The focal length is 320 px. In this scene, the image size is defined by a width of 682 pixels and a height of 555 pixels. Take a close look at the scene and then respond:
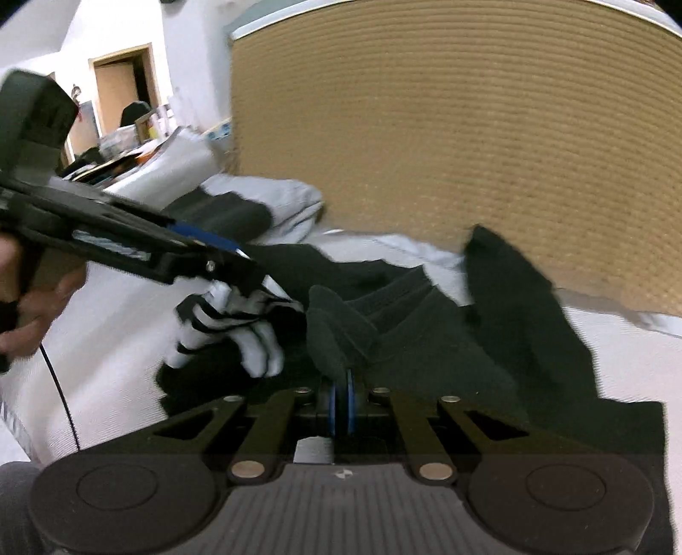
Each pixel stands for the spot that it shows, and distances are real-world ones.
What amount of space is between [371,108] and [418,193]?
13.7cm

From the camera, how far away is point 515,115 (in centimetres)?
27.5

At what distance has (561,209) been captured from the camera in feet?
0.948

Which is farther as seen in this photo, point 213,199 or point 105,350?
point 213,199

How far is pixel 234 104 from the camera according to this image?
1.628ft

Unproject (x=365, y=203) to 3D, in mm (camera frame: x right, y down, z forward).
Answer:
(28, -141, 444)

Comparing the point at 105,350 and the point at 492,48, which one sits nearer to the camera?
the point at 492,48

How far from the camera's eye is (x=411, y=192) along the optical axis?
0.396 metres

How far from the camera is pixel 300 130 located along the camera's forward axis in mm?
454

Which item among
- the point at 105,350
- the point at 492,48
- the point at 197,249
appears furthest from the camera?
the point at 105,350

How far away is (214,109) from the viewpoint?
54.9cm

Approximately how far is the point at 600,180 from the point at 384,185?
288 mm

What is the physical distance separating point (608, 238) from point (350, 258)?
332mm

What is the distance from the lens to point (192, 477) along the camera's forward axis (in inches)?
1.76

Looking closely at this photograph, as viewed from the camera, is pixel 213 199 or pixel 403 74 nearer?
pixel 403 74

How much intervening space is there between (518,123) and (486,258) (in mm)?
167

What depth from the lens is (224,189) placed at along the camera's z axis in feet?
1.552

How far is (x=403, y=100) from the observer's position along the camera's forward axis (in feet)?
1.129

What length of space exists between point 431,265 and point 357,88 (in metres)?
0.269

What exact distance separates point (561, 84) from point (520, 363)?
306mm

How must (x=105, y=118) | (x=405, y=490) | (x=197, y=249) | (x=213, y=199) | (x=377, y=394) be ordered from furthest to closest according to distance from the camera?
(x=105, y=118) > (x=213, y=199) > (x=197, y=249) > (x=377, y=394) > (x=405, y=490)

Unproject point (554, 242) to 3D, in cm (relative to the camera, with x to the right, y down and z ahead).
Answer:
(24.6, -6.8, 30.8)

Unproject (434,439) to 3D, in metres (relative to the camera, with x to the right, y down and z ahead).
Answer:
(0.019, 0.030, 0.062)
